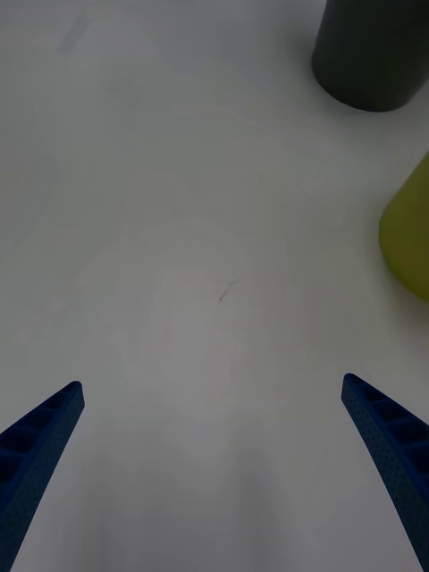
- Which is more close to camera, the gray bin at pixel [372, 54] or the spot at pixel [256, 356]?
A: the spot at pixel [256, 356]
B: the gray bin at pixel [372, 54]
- A
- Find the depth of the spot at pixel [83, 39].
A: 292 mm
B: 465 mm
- B
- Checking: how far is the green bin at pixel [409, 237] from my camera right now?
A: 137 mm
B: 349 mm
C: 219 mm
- B
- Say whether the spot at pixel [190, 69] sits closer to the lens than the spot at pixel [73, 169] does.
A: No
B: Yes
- A
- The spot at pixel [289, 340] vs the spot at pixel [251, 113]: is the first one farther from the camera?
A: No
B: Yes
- A
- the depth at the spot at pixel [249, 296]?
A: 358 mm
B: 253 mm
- A
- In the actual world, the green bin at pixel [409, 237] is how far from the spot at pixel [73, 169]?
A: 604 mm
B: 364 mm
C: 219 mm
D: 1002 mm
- B
